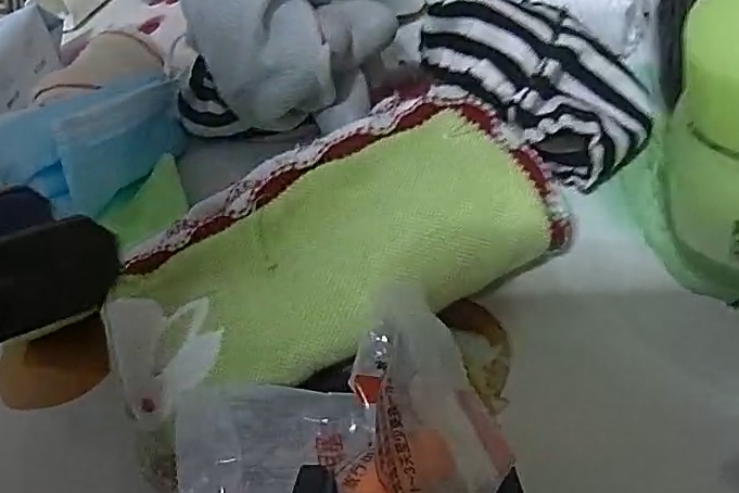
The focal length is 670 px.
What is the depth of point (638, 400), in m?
0.14
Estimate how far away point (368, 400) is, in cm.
12.4
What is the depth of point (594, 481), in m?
0.13
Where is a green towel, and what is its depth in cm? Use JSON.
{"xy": [424, 196], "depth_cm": 15.1}
